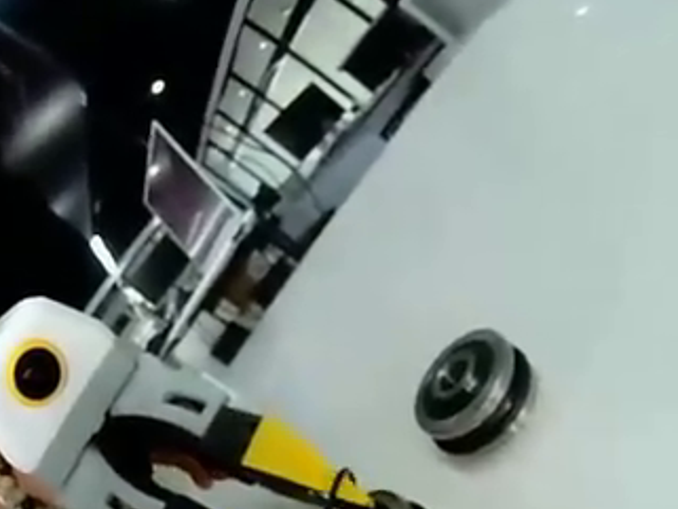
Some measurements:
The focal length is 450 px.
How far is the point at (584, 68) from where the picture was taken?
283 mm
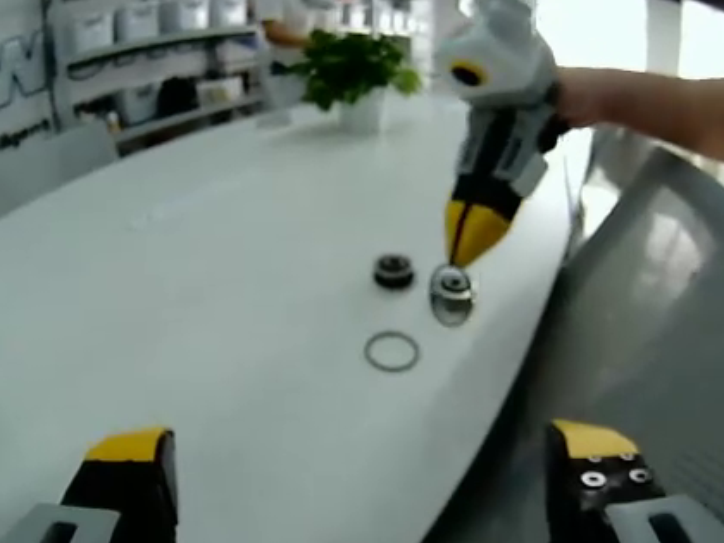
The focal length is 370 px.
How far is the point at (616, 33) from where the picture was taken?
3249 mm
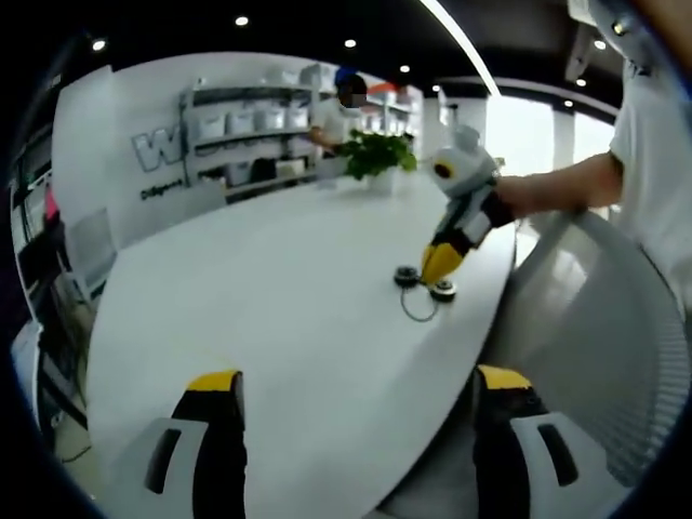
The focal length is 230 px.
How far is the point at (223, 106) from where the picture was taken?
1864 mm
